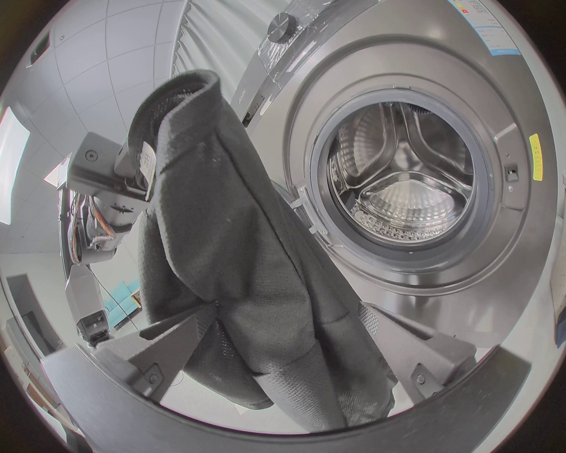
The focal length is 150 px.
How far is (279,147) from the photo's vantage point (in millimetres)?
330

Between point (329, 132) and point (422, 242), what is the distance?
300mm

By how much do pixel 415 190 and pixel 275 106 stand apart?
18.97 inches

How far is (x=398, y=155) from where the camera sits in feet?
1.252

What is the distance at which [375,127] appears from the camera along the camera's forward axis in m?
0.385

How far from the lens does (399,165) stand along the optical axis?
1.306 ft

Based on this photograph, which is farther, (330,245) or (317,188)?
(330,245)

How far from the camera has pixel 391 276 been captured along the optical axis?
29.4cm

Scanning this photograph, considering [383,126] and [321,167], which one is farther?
[383,126]

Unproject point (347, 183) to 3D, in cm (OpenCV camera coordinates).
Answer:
(25.9, -17.5, 58.6)

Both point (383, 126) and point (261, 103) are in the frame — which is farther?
point (383, 126)

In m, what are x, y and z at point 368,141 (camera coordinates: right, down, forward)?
(0.280, -0.283, 0.430)

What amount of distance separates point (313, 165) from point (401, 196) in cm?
36.9

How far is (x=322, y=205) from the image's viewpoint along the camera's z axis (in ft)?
1.123

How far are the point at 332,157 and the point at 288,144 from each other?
0.339 feet

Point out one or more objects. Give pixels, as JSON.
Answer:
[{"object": "cloth", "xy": [236, 248]}]

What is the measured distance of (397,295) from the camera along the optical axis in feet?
0.979

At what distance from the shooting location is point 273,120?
0.955 feet
